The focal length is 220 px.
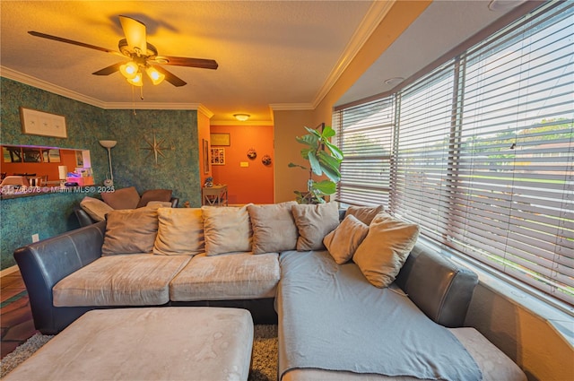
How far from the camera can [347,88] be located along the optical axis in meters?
2.56

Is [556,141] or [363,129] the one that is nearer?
[556,141]

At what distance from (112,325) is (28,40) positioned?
2.74 metres

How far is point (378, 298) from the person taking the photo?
1.35 meters

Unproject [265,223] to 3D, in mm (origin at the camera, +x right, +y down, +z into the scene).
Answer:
(-201, 316, 2139)

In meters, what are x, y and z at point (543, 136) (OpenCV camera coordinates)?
(1.27, -0.27, 1.11)

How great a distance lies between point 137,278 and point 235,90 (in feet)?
9.64

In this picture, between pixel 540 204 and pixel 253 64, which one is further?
pixel 253 64

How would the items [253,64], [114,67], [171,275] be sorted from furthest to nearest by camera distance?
[253,64]
[114,67]
[171,275]

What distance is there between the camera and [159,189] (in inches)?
173

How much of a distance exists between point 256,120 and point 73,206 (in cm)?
420

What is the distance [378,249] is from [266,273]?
84 cm

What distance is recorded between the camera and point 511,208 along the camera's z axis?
4.02 ft

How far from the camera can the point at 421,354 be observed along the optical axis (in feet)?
3.12

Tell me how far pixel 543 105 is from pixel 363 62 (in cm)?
134

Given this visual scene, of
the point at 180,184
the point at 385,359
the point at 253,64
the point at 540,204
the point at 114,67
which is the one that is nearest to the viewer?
the point at 385,359

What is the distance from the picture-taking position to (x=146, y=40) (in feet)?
6.75

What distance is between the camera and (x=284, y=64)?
2.64m

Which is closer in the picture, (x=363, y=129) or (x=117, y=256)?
(x=117, y=256)

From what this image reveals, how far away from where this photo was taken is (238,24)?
188 cm

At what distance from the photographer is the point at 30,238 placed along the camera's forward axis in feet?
9.60

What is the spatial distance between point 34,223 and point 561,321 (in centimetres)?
492

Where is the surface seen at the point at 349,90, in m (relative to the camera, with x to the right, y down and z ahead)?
(0.72, -1.15, 2.60)
